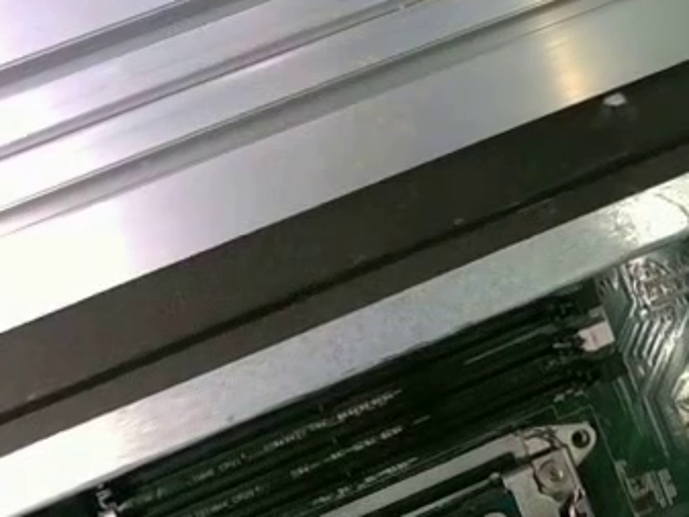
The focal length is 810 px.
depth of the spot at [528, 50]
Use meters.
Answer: 0.262 meters
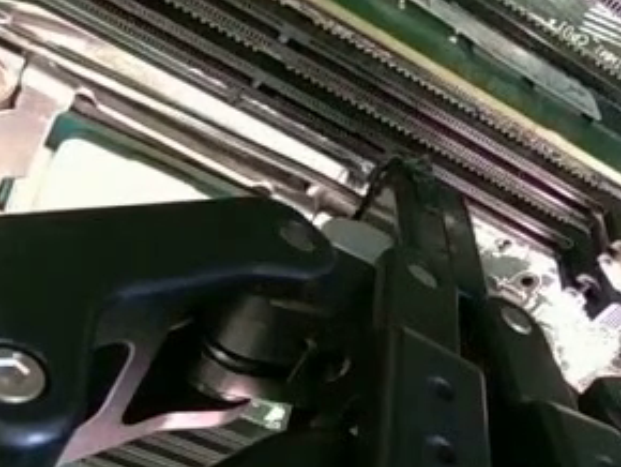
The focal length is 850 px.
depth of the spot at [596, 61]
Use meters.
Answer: 0.150 meters
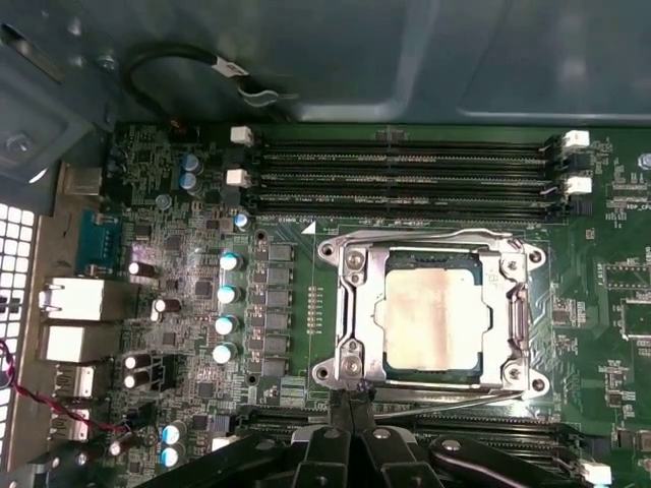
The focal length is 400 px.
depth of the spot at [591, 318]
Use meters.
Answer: 0.178 meters
